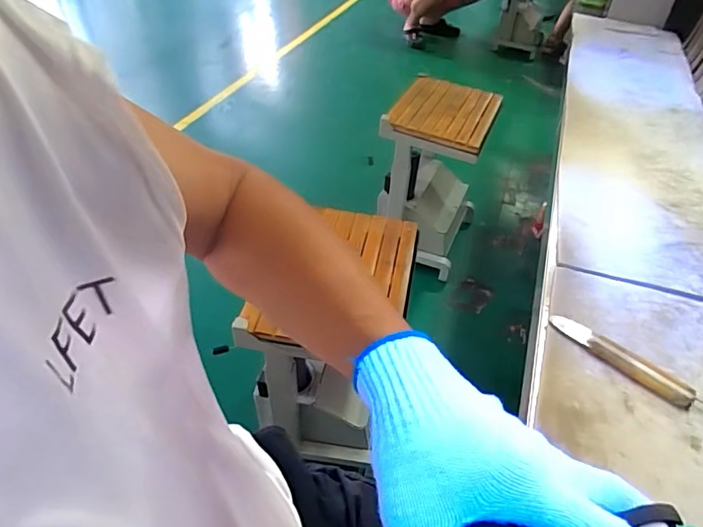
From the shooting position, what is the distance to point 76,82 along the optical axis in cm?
26.5

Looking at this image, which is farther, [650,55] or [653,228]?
[650,55]

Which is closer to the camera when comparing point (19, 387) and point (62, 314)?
point (19, 387)

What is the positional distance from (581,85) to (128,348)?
1.114 m

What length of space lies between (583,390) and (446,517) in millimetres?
327

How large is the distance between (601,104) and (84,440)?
1.112 metres

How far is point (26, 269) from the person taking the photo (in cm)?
26.2

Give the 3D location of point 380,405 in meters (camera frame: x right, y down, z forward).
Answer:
(0.018, 0.077, 0.262)

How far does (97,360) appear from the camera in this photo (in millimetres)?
315

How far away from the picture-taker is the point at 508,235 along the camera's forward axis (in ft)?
6.078

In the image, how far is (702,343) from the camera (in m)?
0.527

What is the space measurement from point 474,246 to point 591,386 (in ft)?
4.457

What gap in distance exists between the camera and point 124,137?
0.945 feet

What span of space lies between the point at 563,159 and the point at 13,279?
0.818m

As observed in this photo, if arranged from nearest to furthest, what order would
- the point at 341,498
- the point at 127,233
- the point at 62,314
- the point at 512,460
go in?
the point at 512,460 < the point at 62,314 < the point at 127,233 < the point at 341,498

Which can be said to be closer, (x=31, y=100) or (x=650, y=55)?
(x=31, y=100)

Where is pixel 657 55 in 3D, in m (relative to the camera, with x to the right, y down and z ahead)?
(0.824, -0.557, 1.231)

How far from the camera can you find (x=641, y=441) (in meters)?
0.446

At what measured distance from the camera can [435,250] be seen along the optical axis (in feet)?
5.361

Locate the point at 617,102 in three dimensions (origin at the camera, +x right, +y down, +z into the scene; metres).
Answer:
(0.609, -0.366, 1.052)

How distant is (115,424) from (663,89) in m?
1.263

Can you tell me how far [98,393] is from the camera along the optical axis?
0.308 metres

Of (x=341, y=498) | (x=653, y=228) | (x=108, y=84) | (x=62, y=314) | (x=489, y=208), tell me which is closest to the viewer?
(x=108, y=84)
